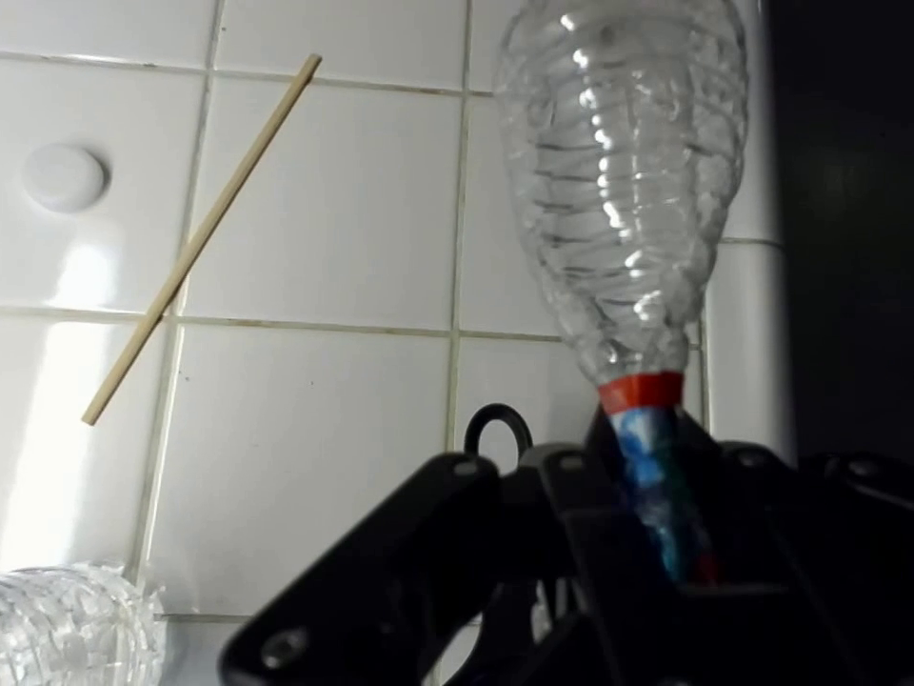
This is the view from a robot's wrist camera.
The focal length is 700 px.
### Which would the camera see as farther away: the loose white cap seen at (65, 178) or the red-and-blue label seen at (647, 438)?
The loose white cap sits farther back.

